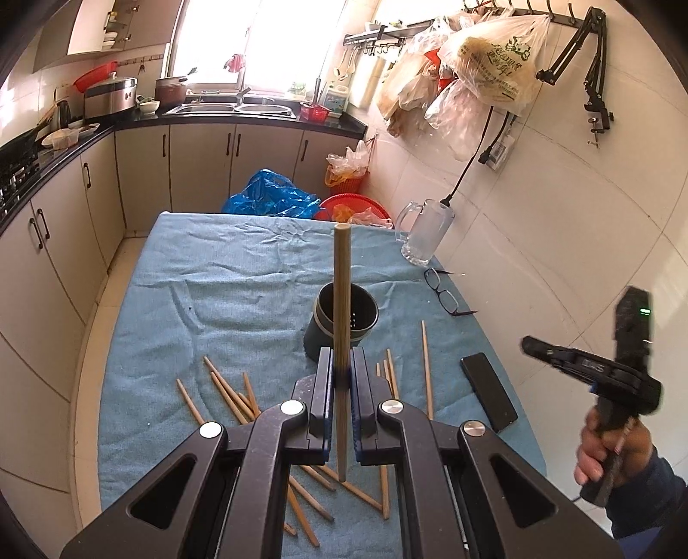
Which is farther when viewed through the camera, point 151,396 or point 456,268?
point 456,268

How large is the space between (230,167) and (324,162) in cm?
52.8

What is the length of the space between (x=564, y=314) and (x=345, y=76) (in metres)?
1.754

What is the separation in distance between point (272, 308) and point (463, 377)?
355 millimetres

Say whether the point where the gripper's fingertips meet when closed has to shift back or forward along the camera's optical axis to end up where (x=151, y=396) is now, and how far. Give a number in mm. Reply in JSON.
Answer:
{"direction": "forward", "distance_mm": 118}

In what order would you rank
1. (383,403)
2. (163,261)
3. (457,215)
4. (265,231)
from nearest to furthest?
(383,403), (163,261), (265,231), (457,215)

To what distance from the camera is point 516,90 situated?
1.274 ft

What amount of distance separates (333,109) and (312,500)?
6.279ft

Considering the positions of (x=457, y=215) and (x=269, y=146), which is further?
(x=269, y=146)

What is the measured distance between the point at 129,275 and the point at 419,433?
5.294 feet

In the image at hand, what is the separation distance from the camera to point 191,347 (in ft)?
1.051

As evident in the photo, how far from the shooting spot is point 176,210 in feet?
4.297

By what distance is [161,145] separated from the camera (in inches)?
39.34

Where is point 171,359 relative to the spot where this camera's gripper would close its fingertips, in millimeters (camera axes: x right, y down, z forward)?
(-231, 64, 165)

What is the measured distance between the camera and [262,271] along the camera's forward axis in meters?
0.466

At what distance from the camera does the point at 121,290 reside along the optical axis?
1046 mm

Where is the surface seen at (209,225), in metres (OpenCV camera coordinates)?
(-0.286, -0.131, 0.509)

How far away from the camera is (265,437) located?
60mm

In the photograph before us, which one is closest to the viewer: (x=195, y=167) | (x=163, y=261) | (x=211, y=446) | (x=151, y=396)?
(x=211, y=446)

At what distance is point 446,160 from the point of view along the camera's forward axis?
2.547 ft

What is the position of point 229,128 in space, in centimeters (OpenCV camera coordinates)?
(-57.7, -80.7, 108.8)

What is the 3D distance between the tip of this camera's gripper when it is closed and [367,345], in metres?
0.299

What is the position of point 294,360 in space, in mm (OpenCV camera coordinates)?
(-68, 104, 362)

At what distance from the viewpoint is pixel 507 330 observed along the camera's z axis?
0.599m

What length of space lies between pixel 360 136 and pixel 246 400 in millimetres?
1444

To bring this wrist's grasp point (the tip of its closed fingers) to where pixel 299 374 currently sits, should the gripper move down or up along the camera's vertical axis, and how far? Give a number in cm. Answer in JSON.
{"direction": "down", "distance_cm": 8.6}

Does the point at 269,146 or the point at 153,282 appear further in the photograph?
the point at 269,146
